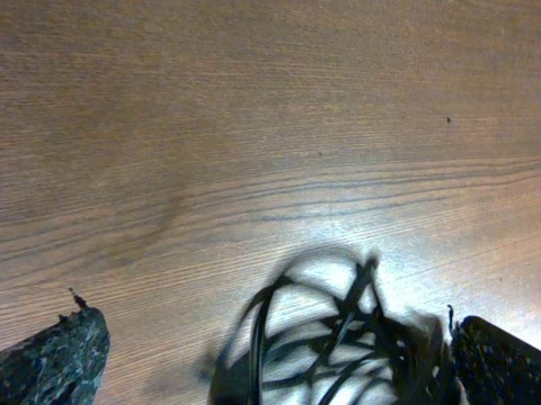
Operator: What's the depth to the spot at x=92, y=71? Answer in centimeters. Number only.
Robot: 19.6
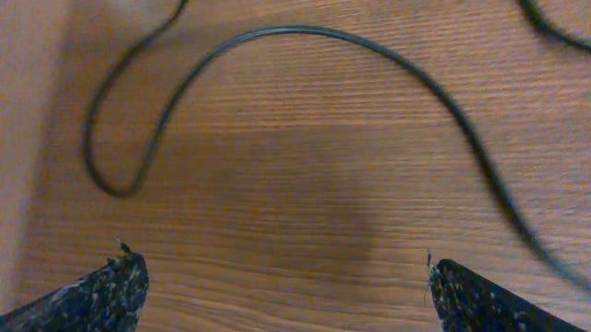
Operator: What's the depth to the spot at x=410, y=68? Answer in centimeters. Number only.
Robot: 13.5
